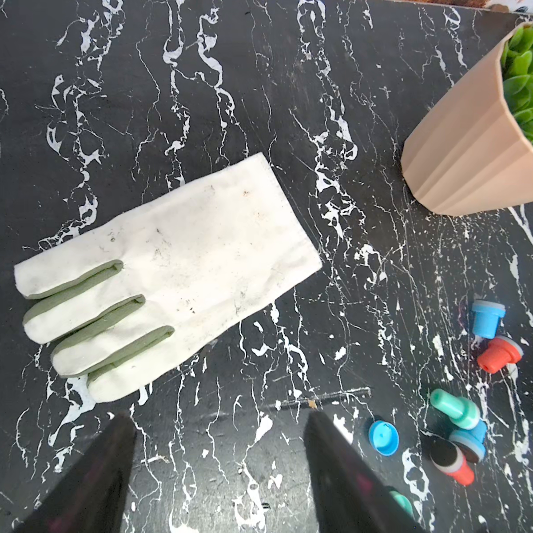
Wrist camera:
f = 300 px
Let me know if the potted plant at pixel 499,153 or the white glove at pixel 176,267 is nearer to the fingertips. Reply in plain English.

The white glove is the closer one.

